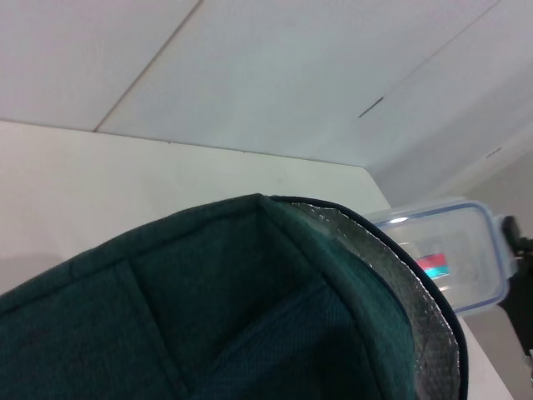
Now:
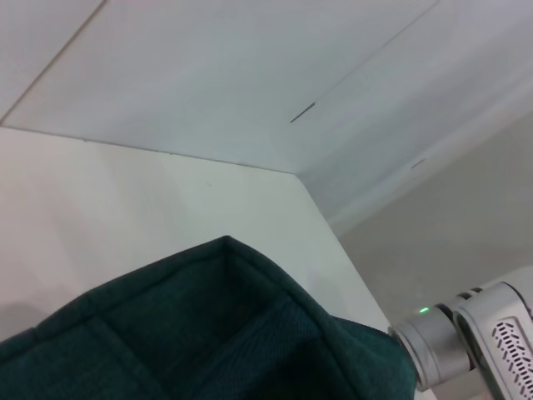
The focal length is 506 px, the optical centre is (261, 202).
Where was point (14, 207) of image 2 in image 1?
[110, 203]
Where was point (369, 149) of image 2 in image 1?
[440, 140]
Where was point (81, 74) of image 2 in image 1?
[165, 83]
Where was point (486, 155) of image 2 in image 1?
out of view
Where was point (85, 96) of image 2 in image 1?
[168, 102]
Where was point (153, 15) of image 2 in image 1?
[230, 26]
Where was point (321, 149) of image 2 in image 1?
[389, 142]
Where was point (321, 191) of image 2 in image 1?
[389, 183]
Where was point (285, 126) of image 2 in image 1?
[353, 121]
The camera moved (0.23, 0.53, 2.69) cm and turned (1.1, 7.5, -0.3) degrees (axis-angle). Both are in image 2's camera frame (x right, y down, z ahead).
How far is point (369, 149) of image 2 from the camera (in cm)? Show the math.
In image 1: (440, 140)
Lens distortion: small
With the camera's turn undone = (440, 140) rotated by (-1.1, -7.5, 0.3) degrees = (368, 153)
Disparity in y = 153 - 149 = 4 px, too small to triangulate
Estimated depth ~ 99.9 cm
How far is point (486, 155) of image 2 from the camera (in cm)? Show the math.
In image 1: out of view, so can't triangulate
Estimated depth ~ 145.4 cm
